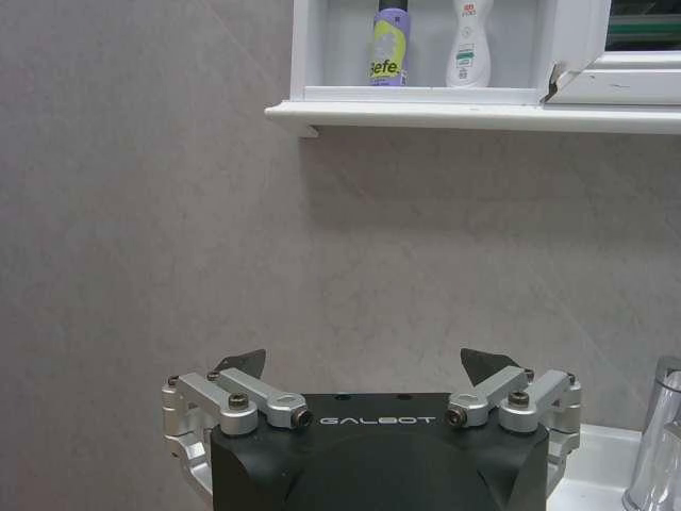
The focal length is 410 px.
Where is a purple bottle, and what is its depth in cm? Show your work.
Pixel: (391, 21)
Endpoints: (373, 41), (407, 44)
Size in the image = sqrt((407 - 373)**2 + (44 - 41)**2) = 34 px
Physical size ~ 3.8 cm
Distance = focal length * physical size / size in the image = 410 * 3.8 / 34 = 45.8 cm
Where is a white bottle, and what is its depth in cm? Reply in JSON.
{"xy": [469, 66], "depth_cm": 44.2}
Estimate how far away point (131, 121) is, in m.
0.600
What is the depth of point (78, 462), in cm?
69.7
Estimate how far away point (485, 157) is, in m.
0.524
